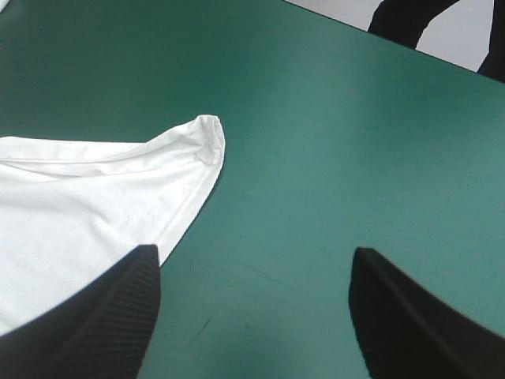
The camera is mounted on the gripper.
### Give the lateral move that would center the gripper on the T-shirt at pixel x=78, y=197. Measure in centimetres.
17.9 cm left

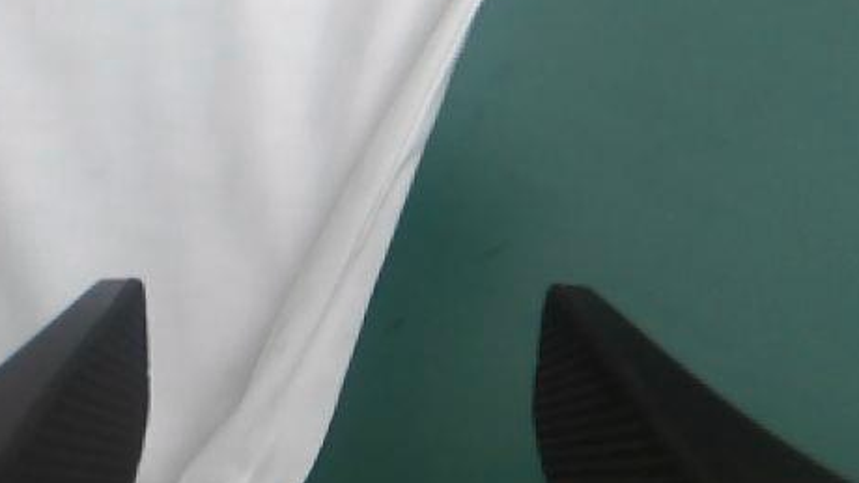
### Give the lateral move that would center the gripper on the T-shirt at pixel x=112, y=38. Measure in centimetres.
6.0 cm left

